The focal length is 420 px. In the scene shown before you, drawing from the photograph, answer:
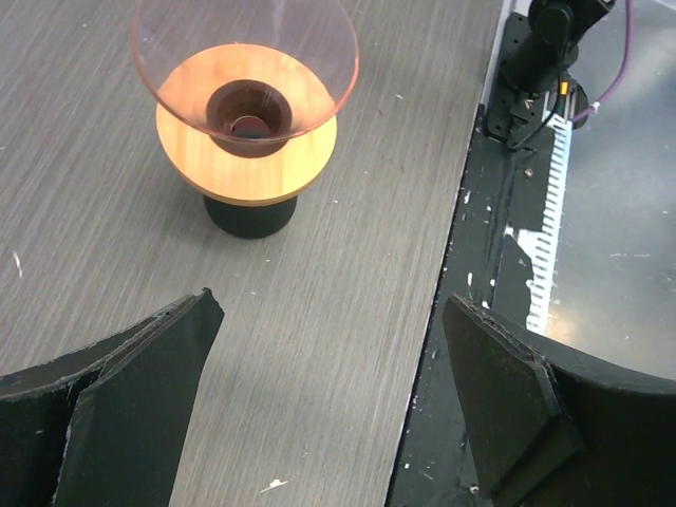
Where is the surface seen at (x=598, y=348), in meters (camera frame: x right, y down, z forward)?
(0.286, 0.102, 0.453)

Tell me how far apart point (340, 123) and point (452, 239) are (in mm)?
178

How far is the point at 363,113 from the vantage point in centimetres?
47.0

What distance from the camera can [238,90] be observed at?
28.6 centimetres

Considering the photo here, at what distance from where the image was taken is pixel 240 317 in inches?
15.09

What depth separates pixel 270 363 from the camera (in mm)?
378

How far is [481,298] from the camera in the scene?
44.1 centimetres

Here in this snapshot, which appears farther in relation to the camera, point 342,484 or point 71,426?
point 342,484

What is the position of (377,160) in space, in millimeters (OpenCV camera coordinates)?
(43, -106, 458)

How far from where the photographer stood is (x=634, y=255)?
1.630 ft

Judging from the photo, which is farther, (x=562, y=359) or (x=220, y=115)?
(x=220, y=115)

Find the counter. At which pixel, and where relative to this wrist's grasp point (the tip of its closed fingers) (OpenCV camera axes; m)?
(349, 254), offset (0.014, -0.020, 0.273)

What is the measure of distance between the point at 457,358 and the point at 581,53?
2.016 ft

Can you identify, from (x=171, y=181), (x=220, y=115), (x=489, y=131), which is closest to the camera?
(x=220, y=115)

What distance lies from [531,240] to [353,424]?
0.933ft

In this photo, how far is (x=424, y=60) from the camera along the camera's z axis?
50.9cm

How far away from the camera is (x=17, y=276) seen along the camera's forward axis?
35.3cm

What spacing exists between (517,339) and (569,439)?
0.030 meters

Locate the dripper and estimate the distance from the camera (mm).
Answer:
(245, 111), 298 mm
